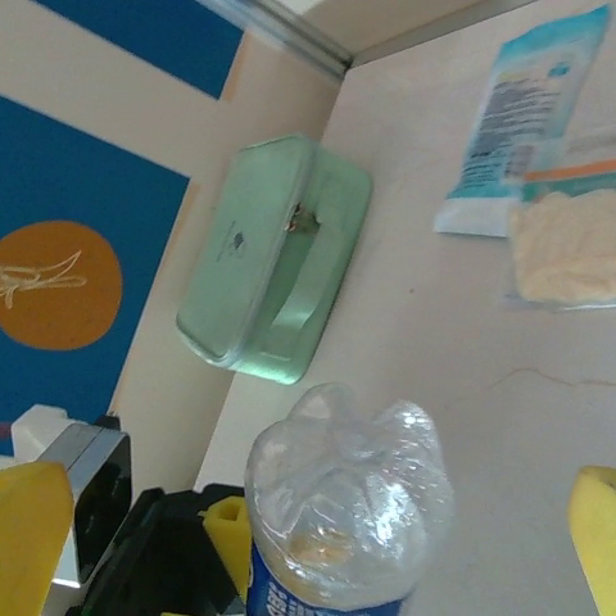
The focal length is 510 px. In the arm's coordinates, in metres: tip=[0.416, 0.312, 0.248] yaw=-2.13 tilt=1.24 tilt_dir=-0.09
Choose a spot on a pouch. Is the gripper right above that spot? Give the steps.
Pouch: pixel (277, 257)
Where the gripper would land: right of the picture
Gap right in the picture ≈ -0.258 m
Gap up in the picture ≈ 0.268 m
Picture right, in the arm's axes = (cos(yaw), sin(yaw)) = (cos(-2.13), sin(-2.13)) = (-0.531, -0.848)
Picture up, in the arm's axes = (-sin(yaw), cos(yaw)) = (0.848, -0.531)
Move = gap right * picture right + gap up * picture up = -0.258 * (-0.531, -0.848) + 0.268 * (0.848, -0.531) = (0.364, 0.076) m
Target = tip + move = (0.416, 0.312) + (0.364, 0.076) = (0.780, 0.388) m
Distance to move = sqrt(0.364^2 + 0.076^2) = 0.372 m
Lined up (within 0.02 m)? 0.372 >= 0.02, so no
